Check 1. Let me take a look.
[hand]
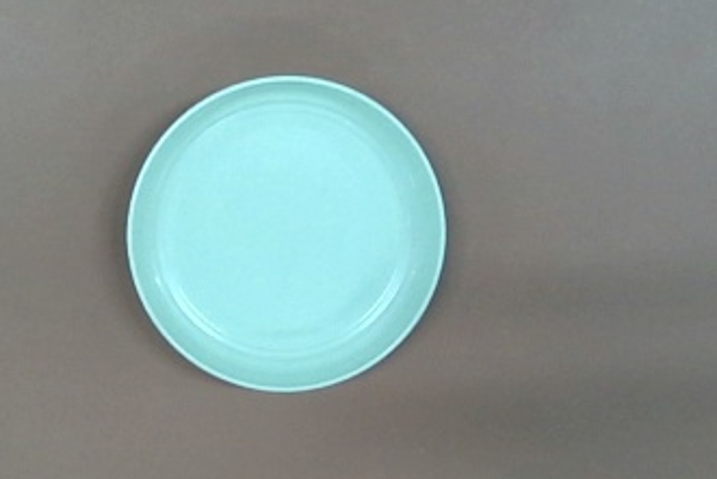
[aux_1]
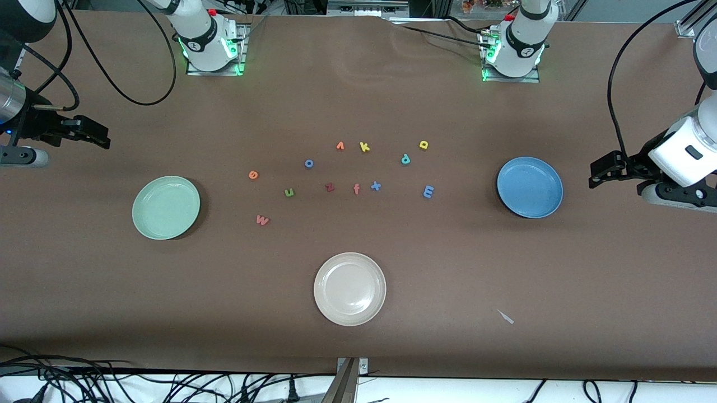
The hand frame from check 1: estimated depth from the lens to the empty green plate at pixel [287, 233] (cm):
54.3
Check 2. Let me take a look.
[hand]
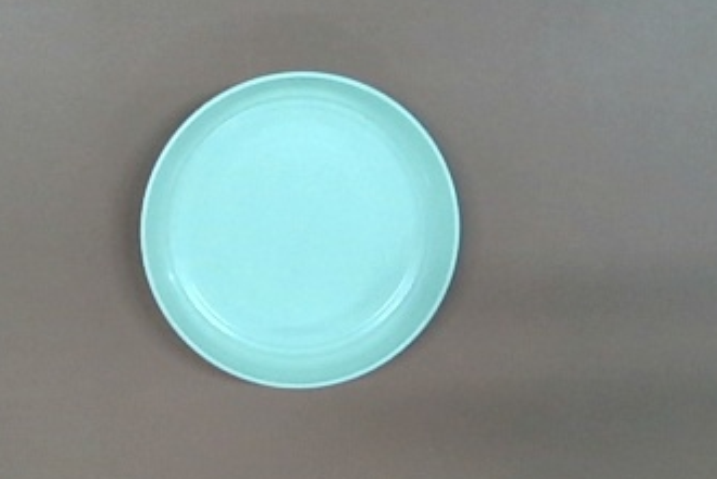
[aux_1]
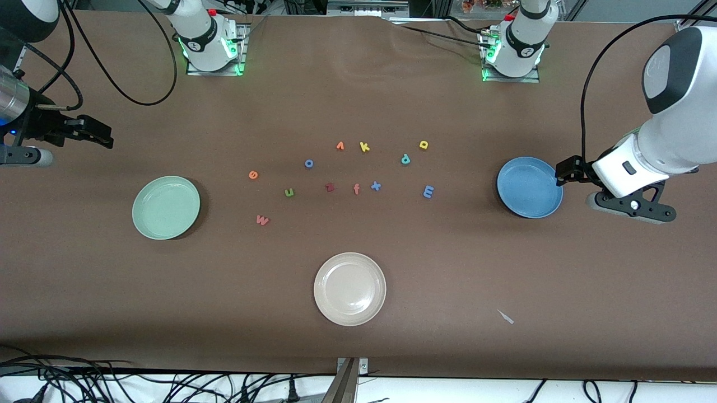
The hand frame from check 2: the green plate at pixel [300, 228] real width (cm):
19.9
